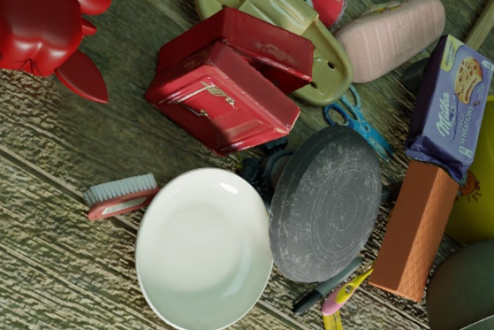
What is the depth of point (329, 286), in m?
1.038
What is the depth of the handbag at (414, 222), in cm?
110.1
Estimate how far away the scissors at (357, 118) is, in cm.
113.7
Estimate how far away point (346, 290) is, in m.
1.056
